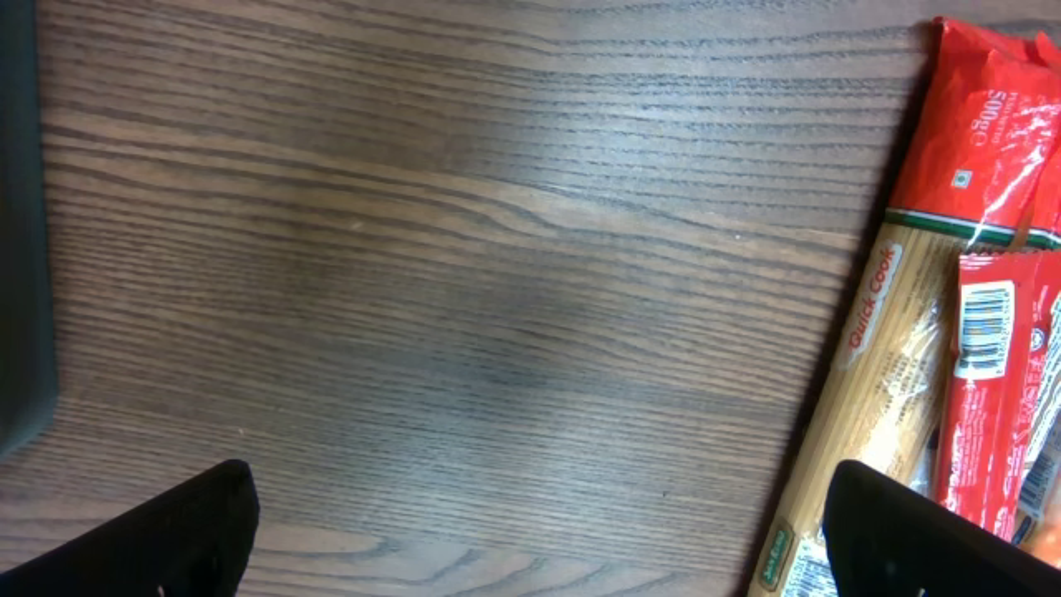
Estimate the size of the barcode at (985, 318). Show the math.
Real size ≈ 3.3 cm
Edges: (981, 378), (989, 282)
Size in pixels = √((989 − 981)² + (378 − 282)²) = 96 px
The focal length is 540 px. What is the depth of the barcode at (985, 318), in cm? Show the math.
Distance = focal length × real size / size in pixels = 540 × 3.3 / 96 = 18.6 cm
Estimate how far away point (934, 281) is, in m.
0.18
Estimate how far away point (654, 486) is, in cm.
23.7
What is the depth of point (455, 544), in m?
0.24
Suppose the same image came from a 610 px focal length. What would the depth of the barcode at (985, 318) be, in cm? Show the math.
Distance = focal length × real size / size in pixels = 610 × 3.3 / 96 = 21.0 cm
